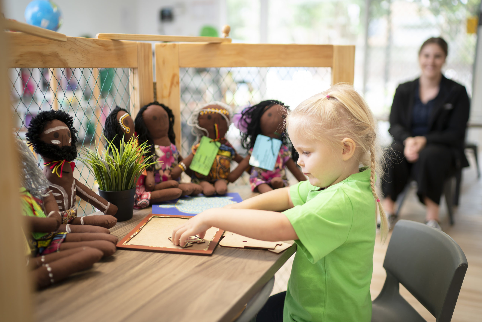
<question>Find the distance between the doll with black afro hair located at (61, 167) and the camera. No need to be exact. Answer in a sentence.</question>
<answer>The camera is 1039 millimeters from the doll with black afro hair located at (61, 167).</answer>
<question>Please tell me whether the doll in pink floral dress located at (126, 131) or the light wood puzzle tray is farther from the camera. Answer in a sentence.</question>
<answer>I think the doll in pink floral dress.</answer>
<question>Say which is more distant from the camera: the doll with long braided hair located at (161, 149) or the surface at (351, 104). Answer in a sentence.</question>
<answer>My answer is the doll with long braided hair located at (161, 149).</answer>
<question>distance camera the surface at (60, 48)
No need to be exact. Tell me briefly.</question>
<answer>Close to 1102 millimeters.</answer>
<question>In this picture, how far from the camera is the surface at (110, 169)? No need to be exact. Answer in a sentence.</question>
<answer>Its depth is about 1121 millimeters.</answer>
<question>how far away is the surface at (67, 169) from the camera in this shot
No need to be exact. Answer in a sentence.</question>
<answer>Its depth is about 1052 millimeters.</answer>
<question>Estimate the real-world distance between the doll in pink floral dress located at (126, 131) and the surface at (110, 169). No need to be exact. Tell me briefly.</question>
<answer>Around 146 millimeters.</answer>
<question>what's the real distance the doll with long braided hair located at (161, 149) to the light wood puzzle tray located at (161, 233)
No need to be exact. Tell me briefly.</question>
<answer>About 337 millimeters apart.</answer>
